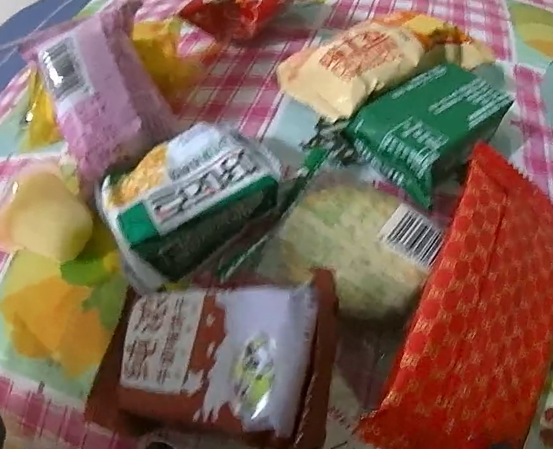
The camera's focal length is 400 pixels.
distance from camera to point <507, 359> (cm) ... 10.5
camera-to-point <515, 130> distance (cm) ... 18.2
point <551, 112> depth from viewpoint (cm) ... 17.5
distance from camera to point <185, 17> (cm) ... 21.5
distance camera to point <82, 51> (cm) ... 16.2
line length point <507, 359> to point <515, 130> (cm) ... 13.3
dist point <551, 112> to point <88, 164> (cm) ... 23.0
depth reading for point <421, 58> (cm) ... 17.3
